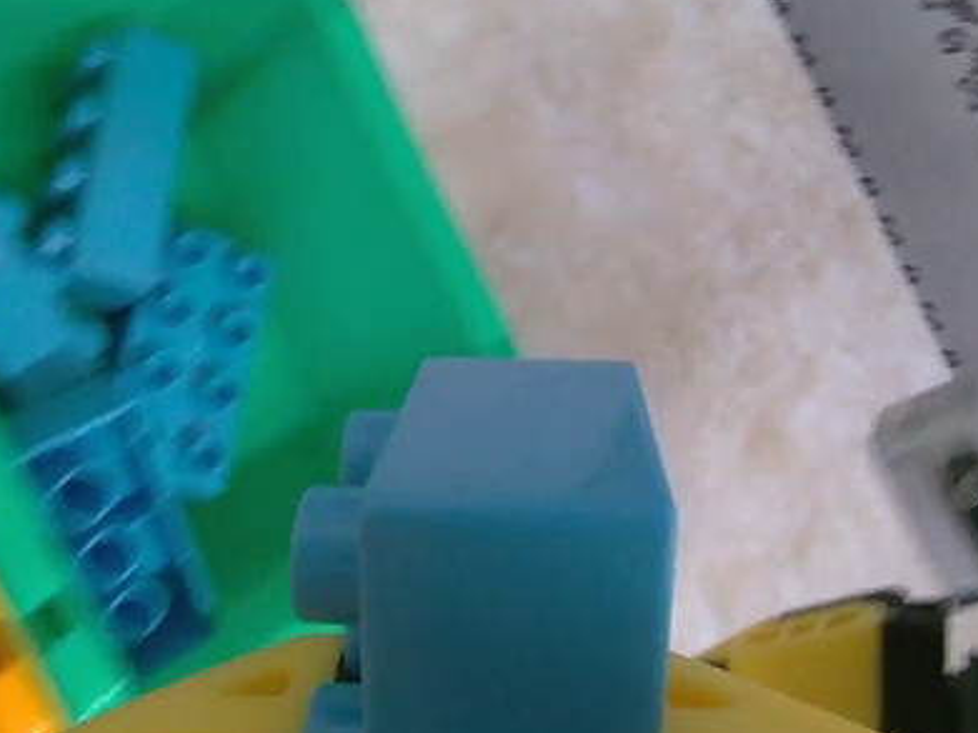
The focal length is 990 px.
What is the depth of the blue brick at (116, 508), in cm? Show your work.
True size ~ 6.2 cm
Opposite edges: (61, 396), (186, 647)
Size in the image = sqrt((186 - 61)**2 + (647 - 396)**2) = 280 px
Distance from the camera = focal length * true size / size in the image = 990 * 6.2 / 280 = 21.9 cm
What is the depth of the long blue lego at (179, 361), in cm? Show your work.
True size ~ 3.1 cm
Opposite edges: (122, 348), (246, 376)
Size in the image = sqrt((246 - 122)**2 + (376 - 348)**2) = 127 px
Distance from the camera = focal length * true size / size in the image = 990 * 3.1 / 127 = 24.2 cm
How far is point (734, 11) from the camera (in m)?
0.467
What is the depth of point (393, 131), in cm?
22.5
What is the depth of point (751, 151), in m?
0.453
